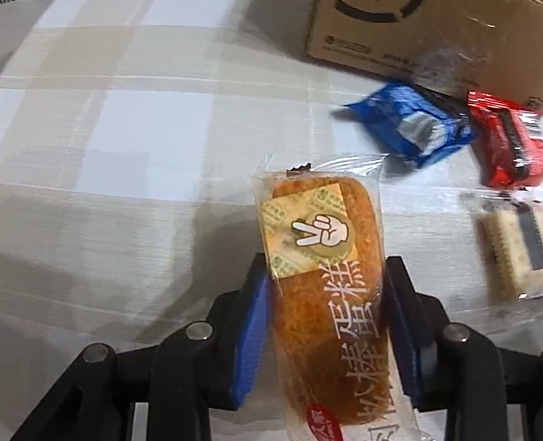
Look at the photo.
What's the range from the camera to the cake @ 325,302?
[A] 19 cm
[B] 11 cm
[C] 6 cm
[B]
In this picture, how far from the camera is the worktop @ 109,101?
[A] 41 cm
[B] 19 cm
[B]
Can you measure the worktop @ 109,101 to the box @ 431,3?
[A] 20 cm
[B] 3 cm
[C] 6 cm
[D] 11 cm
[A]
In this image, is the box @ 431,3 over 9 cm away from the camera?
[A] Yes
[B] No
[A]
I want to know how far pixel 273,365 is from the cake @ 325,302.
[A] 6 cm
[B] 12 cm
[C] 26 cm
[A]
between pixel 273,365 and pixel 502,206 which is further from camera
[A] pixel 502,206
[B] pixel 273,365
[A]
